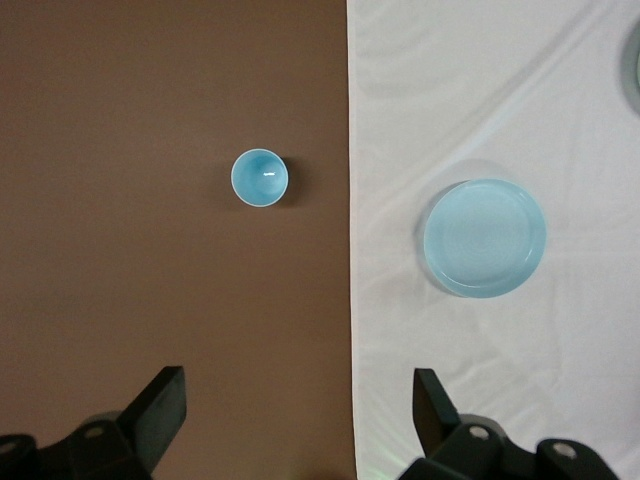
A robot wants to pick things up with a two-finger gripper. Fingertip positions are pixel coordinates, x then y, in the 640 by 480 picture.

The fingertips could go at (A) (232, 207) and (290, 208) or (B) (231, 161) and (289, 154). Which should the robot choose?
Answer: B

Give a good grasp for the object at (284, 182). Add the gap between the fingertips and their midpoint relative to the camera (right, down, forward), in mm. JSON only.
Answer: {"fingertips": [[251, 147], [253, 208]], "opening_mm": 90, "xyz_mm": [-105, -98, 576]}

